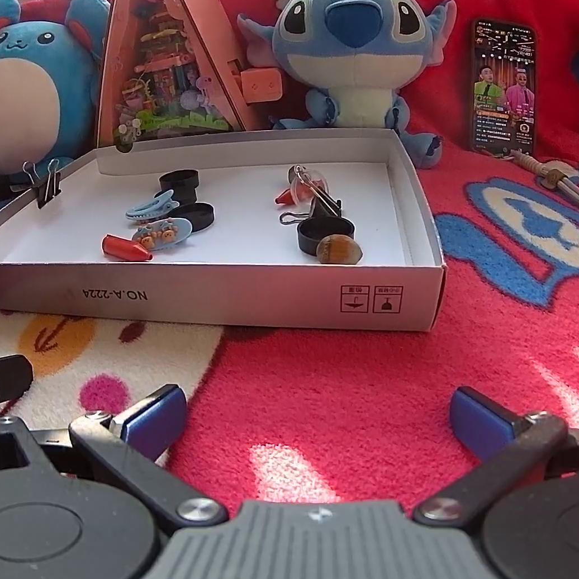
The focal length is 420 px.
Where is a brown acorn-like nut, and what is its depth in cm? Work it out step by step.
Location: (337, 247)
Edge pixels: (317, 248), (361, 250)
Apparent size = √((361 - 317)² + (250 - 248)²) = 44 px
Actual size ≈ 2.3 cm
Distance from the camera = focal length · actual size / apparent size = 420 · 2.3 / 44 = 22.0 cm
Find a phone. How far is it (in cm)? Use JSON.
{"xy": [502, 88], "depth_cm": 38.5}
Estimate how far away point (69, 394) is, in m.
0.152
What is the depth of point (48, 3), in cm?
30.9
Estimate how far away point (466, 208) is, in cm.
28.1
